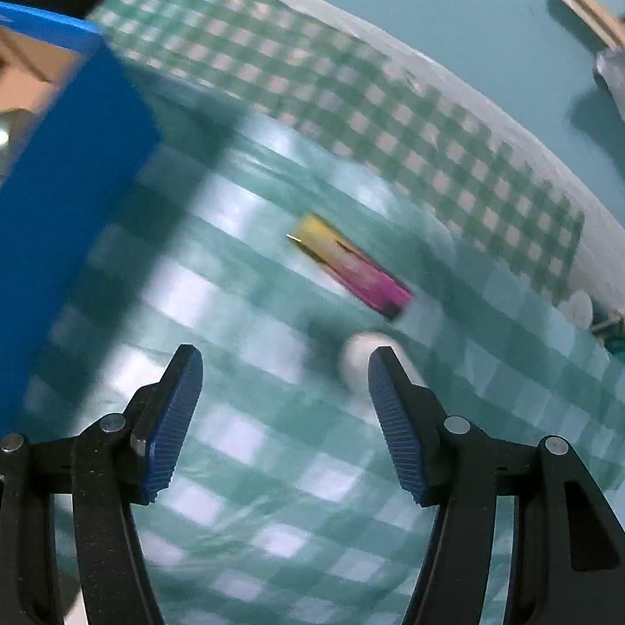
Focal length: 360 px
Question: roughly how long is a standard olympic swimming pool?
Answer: 50 metres

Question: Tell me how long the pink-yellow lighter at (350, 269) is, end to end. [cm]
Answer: around 7.9 centimetres

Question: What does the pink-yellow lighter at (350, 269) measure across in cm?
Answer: around 2.3 centimetres

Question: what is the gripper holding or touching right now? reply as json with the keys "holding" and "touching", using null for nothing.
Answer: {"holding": null, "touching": null}

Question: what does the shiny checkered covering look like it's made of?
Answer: it looks like thin plastic.

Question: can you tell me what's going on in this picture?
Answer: a black two-fingered gripper is open above a surface covered with a checkered cloth. a small yellow and pink item and a rounded white thing lie on the cloth. part of a blue box shows at the left.

